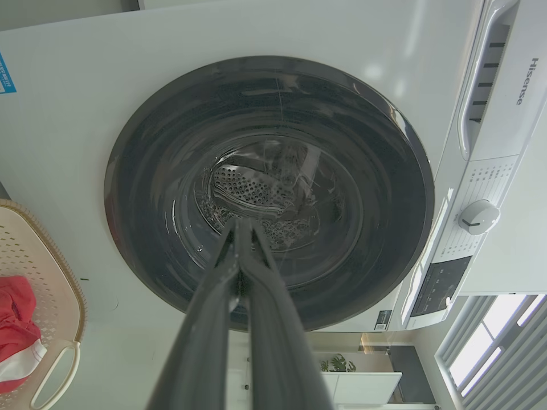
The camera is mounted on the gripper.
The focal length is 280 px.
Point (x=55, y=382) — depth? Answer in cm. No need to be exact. I'd say 39 cm.
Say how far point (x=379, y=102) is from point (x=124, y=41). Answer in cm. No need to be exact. Around 32 cm, point to point.
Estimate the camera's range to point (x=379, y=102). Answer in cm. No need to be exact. It's roughly 36 cm from the lens.
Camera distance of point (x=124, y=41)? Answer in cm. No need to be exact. Depth: 32 cm.
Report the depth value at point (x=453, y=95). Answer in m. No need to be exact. It's 0.36 m away.
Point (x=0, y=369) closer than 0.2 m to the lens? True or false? False
